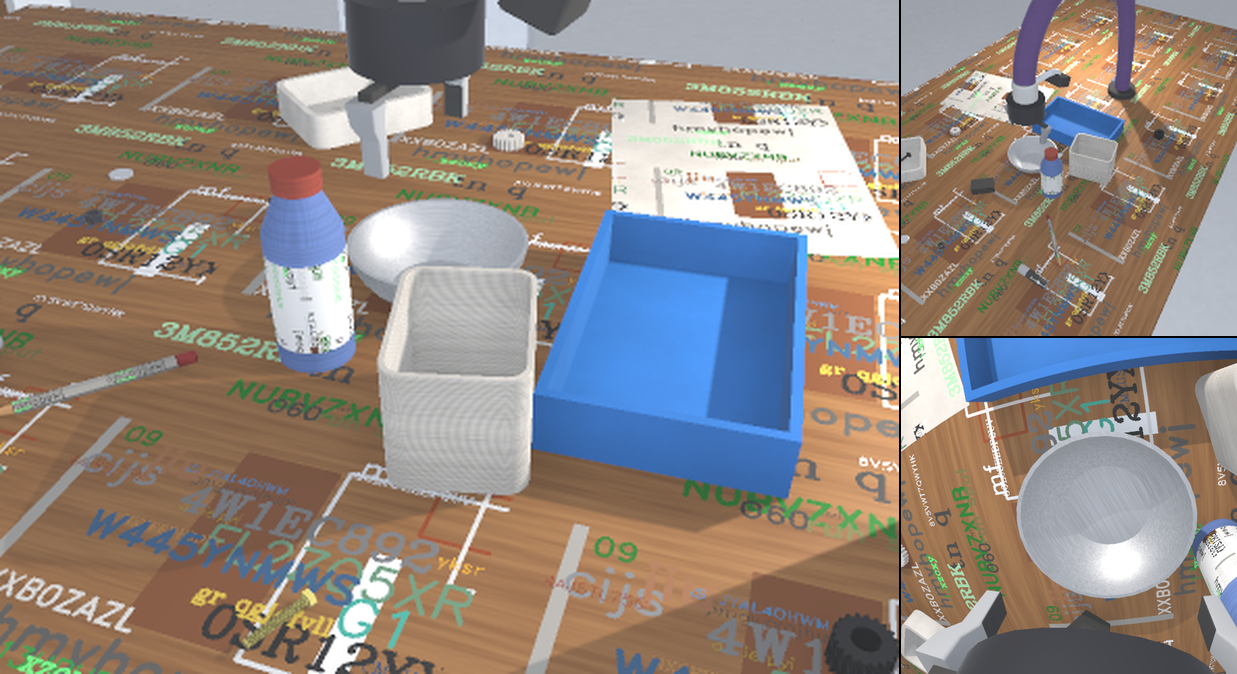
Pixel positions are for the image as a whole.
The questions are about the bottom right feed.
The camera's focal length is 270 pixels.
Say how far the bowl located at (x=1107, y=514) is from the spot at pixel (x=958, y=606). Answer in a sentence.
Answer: I get 21.6 centimetres.
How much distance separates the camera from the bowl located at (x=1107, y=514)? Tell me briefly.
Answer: Depth: 21.5 centimetres.
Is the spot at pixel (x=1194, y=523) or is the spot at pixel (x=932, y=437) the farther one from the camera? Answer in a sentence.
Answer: It would be the spot at pixel (x=932, y=437).
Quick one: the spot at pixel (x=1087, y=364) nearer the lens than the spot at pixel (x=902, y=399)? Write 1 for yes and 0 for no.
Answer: 1
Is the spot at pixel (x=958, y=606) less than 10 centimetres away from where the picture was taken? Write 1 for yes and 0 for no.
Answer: 0
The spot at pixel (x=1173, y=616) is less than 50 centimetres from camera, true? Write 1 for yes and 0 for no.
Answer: 1
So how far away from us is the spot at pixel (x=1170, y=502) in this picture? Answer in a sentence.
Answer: It's about 18.9 centimetres away.
